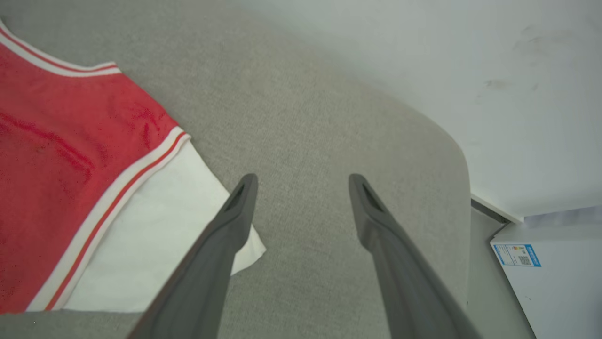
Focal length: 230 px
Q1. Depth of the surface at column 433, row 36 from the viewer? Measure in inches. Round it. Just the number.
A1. 16

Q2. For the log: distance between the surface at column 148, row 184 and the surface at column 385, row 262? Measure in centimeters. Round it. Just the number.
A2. 20

